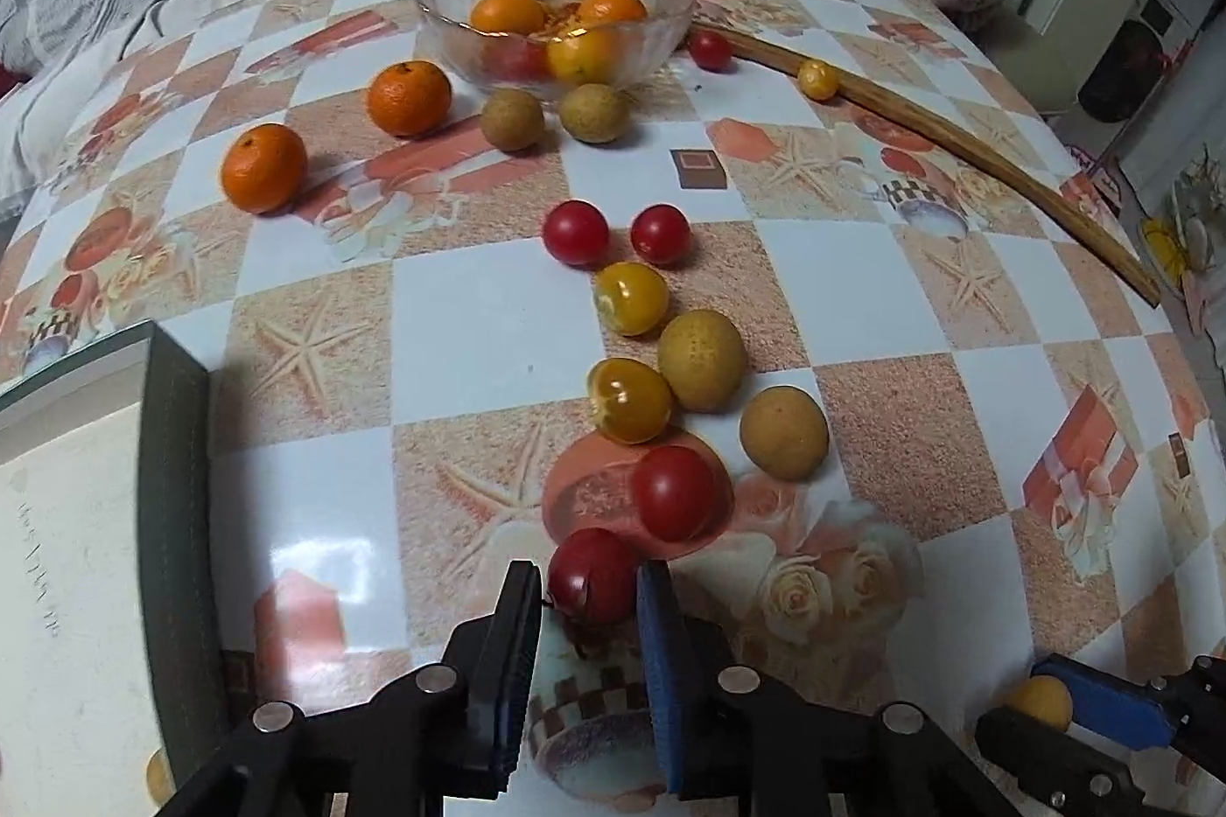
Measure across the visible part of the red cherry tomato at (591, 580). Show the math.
Physical span ≈ 2.4 cm
Endpoints: (587, 623), (598, 528)
Span in pixels = √((598 - 587)² + (623 - 528)²) = 96 px
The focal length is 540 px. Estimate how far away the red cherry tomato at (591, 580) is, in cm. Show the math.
Distance from the camera = focal length × physical span / span in pixels = 540 × 2.4 / 96 = 13.5 cm
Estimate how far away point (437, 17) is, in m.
0.164
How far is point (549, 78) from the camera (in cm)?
18.6
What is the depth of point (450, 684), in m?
0.077
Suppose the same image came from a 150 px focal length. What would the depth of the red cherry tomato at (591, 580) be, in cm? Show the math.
Distance from the camera = focal length × physical span / span in pixels = 150 × 2.4 / 96 = 3.8 cm
